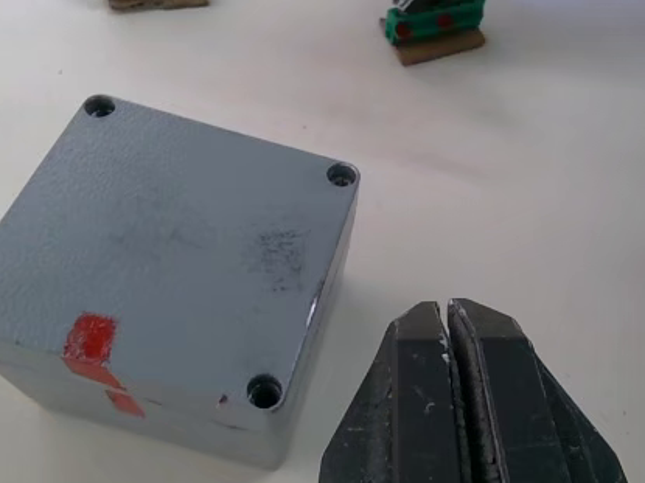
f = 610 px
(1) Compute the depth of the box at 151,283 in camera coordinates. [mm]
Solution: About 142 mm.
(2) Work out whether pixel 179,31 or pixel 305,179 is the more distant one.
Solution: Pixel 179,31.
(3) The box at 151,283 and pixel 198,432: distance? [mm]
Solution: Just about 42 mm.
(4) Range to pixel 123,55? [mm]
Solution: 264 mm or so.
(5) So how far away from us is pixel 235,31 in this picture? [mm]
Solution: Pixel 235,31 sits about 276 mm away.
